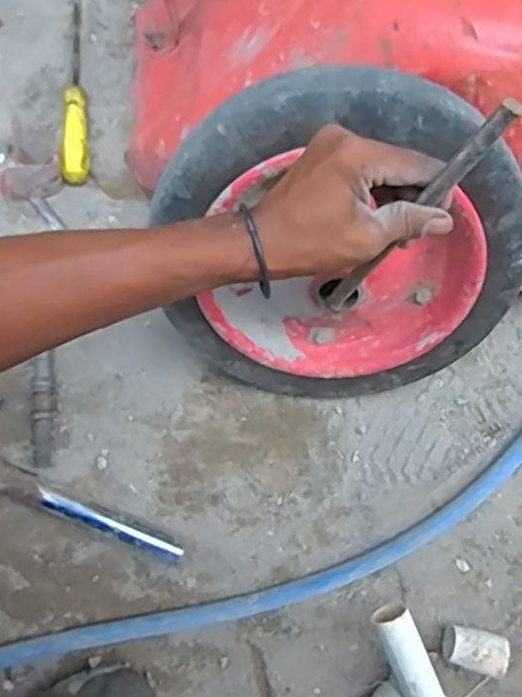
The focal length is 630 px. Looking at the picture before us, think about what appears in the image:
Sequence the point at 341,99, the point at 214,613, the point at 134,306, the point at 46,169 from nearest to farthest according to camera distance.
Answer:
the point at 134,306
the point at 341,99
the point at 214,613
the point at 46,169

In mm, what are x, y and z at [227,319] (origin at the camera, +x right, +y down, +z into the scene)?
(-29, -26, 556)

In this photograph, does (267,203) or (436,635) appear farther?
(436,635)

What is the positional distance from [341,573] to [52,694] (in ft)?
0.86

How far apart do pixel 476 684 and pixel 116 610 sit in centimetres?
33.3

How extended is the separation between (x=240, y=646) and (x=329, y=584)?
0.324 feet

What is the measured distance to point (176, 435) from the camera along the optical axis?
2.015ft

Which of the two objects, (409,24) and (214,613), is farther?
(214,613)

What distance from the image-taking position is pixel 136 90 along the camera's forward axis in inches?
26.86

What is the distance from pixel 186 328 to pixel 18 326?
23.4 cm

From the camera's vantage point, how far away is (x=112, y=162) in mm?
694

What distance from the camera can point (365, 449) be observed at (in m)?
0.61

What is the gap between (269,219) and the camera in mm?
362

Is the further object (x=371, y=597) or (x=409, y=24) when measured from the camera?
(x=371, y=597)

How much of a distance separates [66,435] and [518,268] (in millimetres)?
431

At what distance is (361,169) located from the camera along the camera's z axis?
13.70 inches

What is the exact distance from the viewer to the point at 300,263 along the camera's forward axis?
1.200 ft

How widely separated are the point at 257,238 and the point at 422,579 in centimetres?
38.3

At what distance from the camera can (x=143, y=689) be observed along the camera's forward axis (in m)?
0.52

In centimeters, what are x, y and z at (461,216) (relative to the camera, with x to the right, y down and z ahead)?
(14.4, -9.5, 45.6)

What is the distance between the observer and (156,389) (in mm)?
620

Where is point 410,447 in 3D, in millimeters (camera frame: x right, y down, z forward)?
(144, 96, 606)

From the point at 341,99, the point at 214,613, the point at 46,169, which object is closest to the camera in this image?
the point at 341,99
